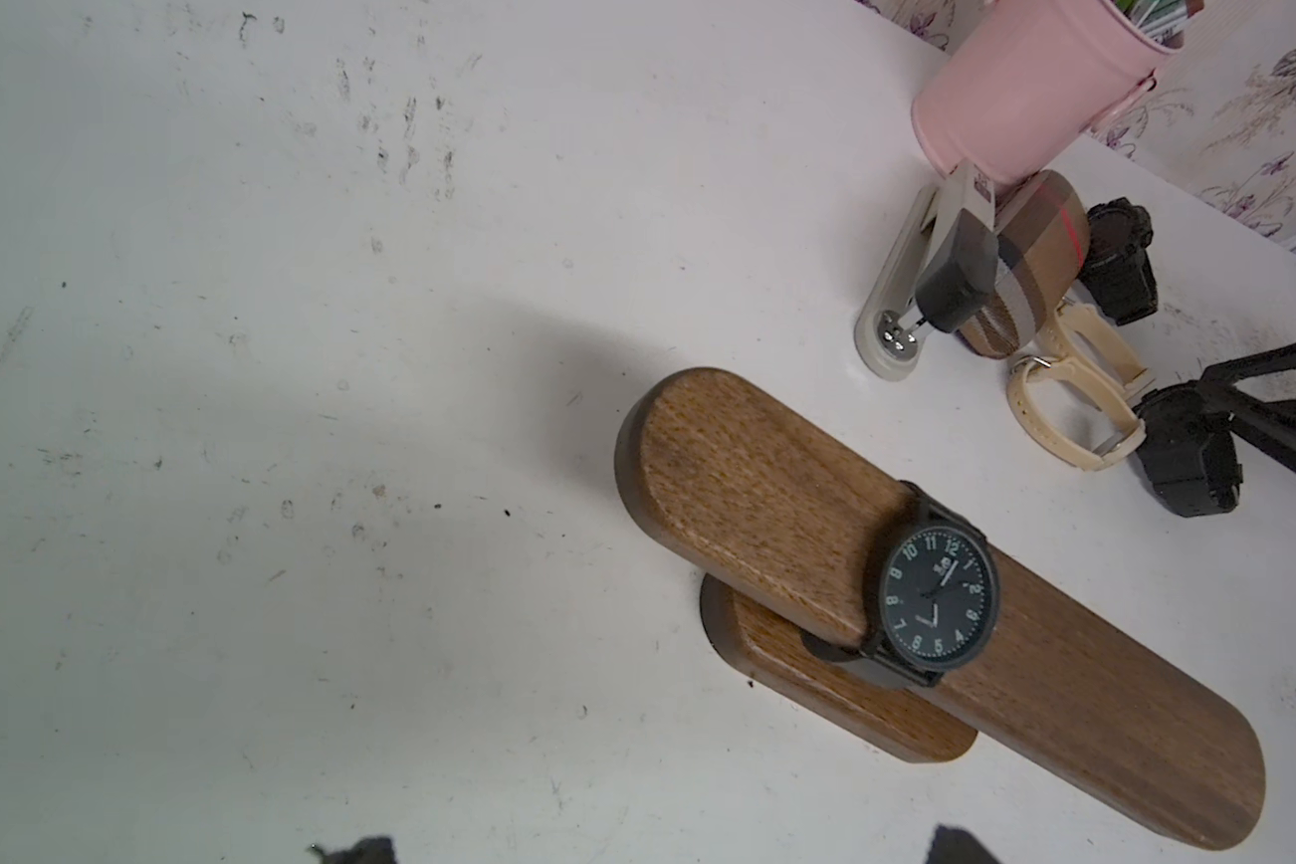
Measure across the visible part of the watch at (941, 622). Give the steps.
Actual size ≈ 4.1 cm
Edges: (869, 573), (981, 649)
Apparent size = √((981 − 869)² + (649 − 573)²) = 135 px
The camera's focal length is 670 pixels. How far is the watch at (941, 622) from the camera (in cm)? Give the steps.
Depth = focal length × actual size ÷ apparent size = 670 × 4.1 ÷ 135 = 20.3 cm
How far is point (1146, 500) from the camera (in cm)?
41.5
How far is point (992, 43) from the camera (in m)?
0.393
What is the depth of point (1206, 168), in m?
0.638
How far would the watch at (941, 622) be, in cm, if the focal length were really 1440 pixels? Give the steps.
Depth = focal length × actual size ÷ apparent size = 1440 × 4.1 ÷ 135 = 43.7 cm
